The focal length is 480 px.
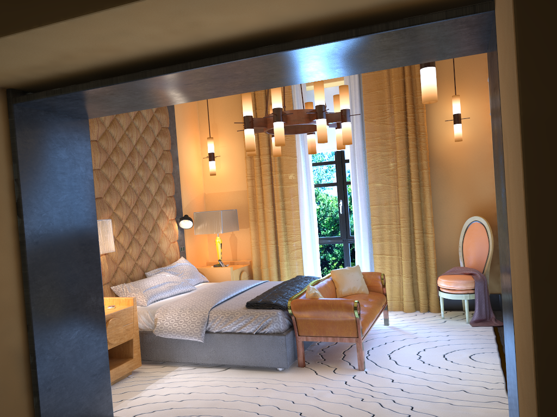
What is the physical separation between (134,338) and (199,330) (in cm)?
61

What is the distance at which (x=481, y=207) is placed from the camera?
18.9 ft

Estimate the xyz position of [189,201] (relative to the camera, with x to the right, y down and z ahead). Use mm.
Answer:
(-1235, -235, 6699)

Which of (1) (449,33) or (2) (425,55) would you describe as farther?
(2) (425,55)

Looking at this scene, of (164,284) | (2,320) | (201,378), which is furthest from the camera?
(164,284)

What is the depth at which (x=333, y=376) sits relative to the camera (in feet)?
13.0

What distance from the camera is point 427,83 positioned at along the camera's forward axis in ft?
9.16

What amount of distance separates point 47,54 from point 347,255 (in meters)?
5.05

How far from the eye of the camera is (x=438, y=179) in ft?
19.4

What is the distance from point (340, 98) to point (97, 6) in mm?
2895

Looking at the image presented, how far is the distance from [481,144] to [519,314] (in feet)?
15.1

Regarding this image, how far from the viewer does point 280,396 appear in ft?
11.9

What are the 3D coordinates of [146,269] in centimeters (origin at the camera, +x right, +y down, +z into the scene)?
(-153, 59, 561)

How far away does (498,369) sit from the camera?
3842 millimetres

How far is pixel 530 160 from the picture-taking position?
1288mm

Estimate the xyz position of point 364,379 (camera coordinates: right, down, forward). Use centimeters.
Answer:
(68, 128, 384)

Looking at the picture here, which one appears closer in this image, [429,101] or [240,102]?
[429,101]

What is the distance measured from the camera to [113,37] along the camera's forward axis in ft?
6.65

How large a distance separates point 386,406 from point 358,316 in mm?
843

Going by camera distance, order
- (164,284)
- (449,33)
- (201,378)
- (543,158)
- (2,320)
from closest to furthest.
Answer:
(543,158), (449,33), (2,320), (201,378), (164,284)

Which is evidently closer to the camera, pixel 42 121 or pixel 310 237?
pixel 42 121

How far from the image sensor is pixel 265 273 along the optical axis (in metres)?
6.57

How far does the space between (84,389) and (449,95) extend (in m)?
5.02
